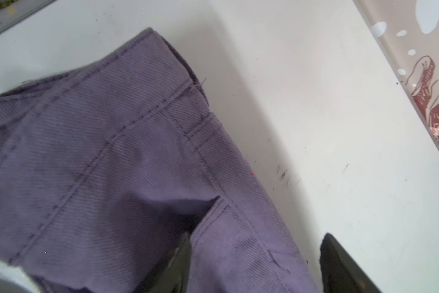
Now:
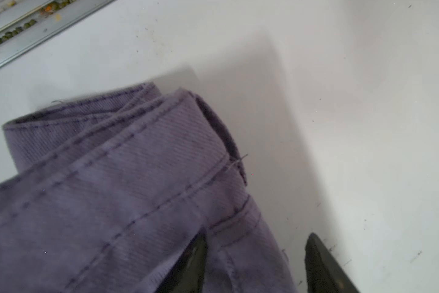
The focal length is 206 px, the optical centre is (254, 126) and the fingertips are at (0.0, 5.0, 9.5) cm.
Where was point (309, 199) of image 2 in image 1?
[262, 137]
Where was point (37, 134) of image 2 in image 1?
[18, 105]
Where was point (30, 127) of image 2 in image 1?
[10, 99]
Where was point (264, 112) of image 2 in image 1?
[216, 72]
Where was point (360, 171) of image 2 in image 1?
[296, 111]
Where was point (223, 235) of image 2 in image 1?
[195, 138]
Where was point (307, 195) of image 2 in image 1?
[260, 134]
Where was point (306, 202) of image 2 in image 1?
[260, 140]
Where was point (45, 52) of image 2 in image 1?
[6, 40]
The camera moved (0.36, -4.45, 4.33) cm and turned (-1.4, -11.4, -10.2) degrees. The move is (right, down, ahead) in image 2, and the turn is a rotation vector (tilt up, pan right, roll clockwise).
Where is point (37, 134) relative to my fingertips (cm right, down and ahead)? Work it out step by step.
Same point in image 1: (18, 105)
Lens distortion: small
Without the rotation = (18, 105) rotated by (1.4, 11.4, 10.2) degrees = (101, 73)
Disparity in x = 101 − 37 = 64 px
Pixels from centre = 101 − 254 = -153 px
Depth = (focal length × move right − pixels from centre × move ahead) / disparity = (206 × 0.36 − (-153) × 4.33) / 64 = (74.16 − (-662.49)) / 64 = 736.65 / 64 = 11.5 cm
Right of the camera = (x − centre x) × depth / focal length = (37 − 254) × 11.5 / 206 = -12.1 cm
Down from the camera = (y − centre y) × depth / focal length = (134 − 126) × 11.5 / 206 = 0.4 cm
From the fingertips = (right, down, depth) − fingertips = (-12.1, 0.4, 11.5) − (0.0, 5.0, 9.5) = (-12.1, -4.6, 2.0) cm
Would the fingertips close on that exact spot? no
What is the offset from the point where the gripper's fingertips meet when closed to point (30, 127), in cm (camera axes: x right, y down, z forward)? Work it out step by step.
Same point in image 1: (10, 99)
Lens distortion: small
Without the rotation = (10, 99) rotated by (1.4, 11.4, 10.2) degrees = (97, 67)
Disparity in x = 97 − 30 = 67 px
Pixels from centre = 97 − 254 = -157 px
Depth = (focal length × move right − pixels from centre × move ahead) / disparity = (206 × 0.36 − (-157) × 4.33) / 67 = (74.16 − (-679.81)) / 67 = 753.97 / 67 = 11.3 cm
Right of the camera = (x − centre x) × depth / focal length = (30 − 254) × 11.3 / 206 = -12.3 cm
Down from the camera = (y − centre y) × depth / focal length = (127 − 126) × 11.3 / 206 = 0.1 cm
From the fingertips = (right, down, depth) − fingertips = (-12.3, 0.1, 11.3) − (0.0, 5.0, 9.5) = (-12.3, -4.9, 1.8) cm
Would the fingertips close on that exact spot? no
